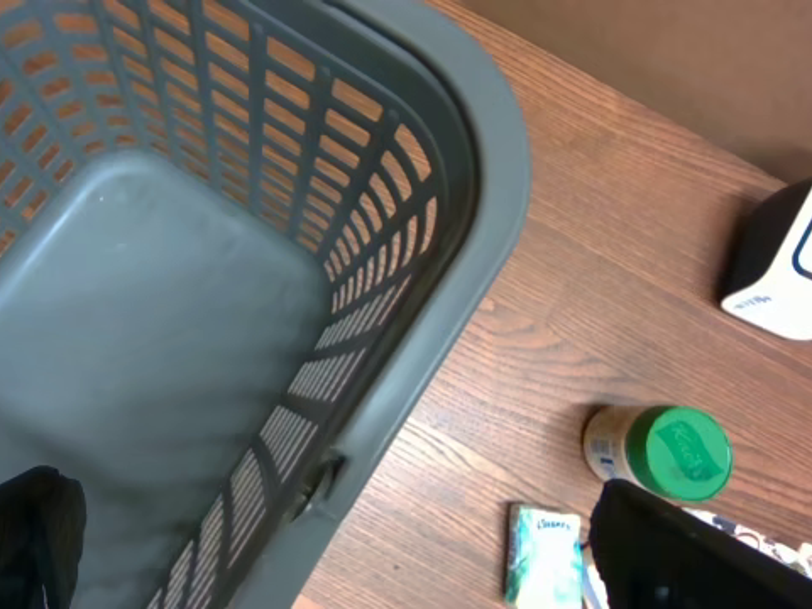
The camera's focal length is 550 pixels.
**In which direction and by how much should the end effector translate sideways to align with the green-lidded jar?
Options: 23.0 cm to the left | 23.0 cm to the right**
23.0 cm to the right

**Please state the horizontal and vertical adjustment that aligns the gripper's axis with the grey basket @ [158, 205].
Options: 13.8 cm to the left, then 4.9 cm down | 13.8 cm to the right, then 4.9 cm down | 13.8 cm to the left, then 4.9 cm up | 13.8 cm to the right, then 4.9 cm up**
13.8 cm to the left, then 4.9 cm down

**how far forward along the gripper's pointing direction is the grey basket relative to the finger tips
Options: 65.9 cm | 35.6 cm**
35.6 cm

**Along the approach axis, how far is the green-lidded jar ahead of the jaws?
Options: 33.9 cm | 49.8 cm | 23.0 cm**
23.0 cm

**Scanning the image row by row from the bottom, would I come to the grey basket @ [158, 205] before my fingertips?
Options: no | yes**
no

